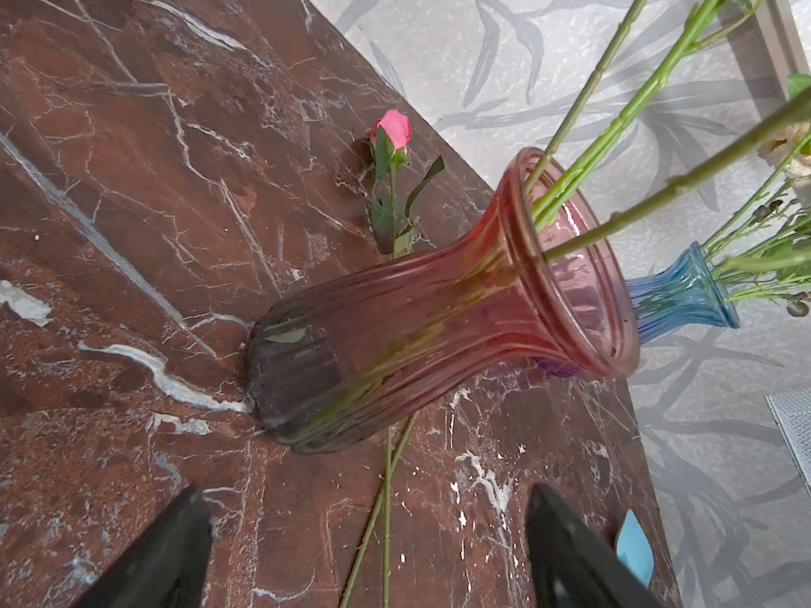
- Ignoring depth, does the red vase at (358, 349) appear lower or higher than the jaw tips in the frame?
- The red vase at (358, 349) is higher in the frame.
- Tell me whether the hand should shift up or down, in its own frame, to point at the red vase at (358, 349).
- In the tool frame, pointing straight at the red vase at (358, 349) requires the gripper to move down.
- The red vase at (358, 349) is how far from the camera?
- In camera coordinates, the red vase has a depth of 9.1 in.
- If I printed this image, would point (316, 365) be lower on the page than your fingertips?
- No.
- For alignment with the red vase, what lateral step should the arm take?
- Centering the tool tip on the red vase calls for a sideways translation of 0.1 in left.
